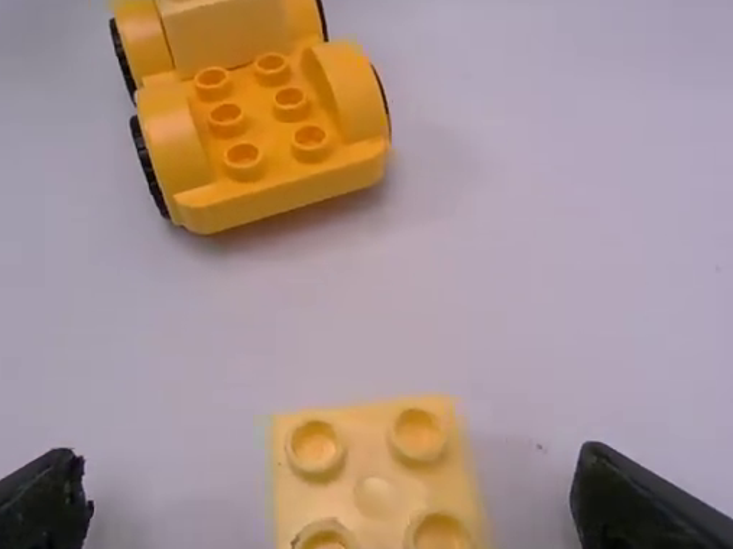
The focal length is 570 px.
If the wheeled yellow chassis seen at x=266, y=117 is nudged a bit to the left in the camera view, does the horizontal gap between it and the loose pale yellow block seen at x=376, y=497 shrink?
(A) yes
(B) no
B
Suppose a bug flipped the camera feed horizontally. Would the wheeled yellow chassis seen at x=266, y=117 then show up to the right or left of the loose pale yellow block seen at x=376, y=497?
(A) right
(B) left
A
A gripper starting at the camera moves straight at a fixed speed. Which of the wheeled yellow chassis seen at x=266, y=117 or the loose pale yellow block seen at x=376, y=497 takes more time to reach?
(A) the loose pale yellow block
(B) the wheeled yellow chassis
B
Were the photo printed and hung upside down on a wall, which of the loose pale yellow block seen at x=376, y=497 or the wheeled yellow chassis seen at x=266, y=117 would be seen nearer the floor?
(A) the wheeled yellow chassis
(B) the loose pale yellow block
A
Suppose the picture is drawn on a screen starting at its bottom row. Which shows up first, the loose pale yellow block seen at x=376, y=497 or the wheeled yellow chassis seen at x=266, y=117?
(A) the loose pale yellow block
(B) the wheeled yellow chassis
A
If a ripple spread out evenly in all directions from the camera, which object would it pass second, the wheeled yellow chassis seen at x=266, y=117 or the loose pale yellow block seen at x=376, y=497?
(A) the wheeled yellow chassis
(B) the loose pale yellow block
A
